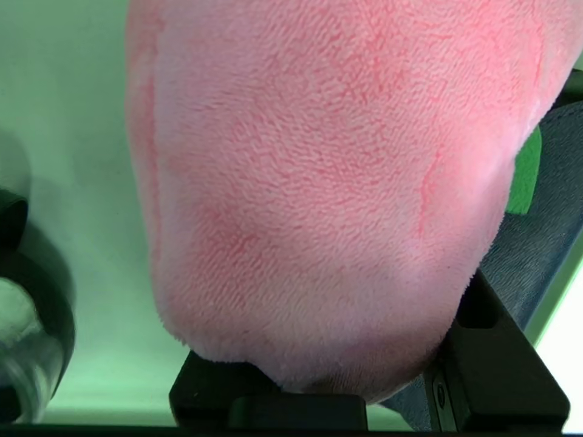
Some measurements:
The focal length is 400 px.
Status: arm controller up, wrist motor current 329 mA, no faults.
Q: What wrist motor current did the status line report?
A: 329 mA
Q: Give me the depth of pixel 11,327. Give it in cm. Round it. Return JSON.
A: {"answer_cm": 12}
Q: Camera distance of pixel 478,33? Give it in cm. Round it. Return JSON.
A: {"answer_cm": 6}
Q: Depth reading at the point at 313,181? Give it in cm. Round it. Return JSON.
A: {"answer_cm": 6}
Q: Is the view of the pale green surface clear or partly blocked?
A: It's partly blocked by a fuzzy pink item close to the camera.
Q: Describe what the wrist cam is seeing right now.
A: A fuzzy pink plush item fills most of the view next to black gripper parts, over a pale green surface with a dark fabric item on the right and a dark and clear object at the left edge.
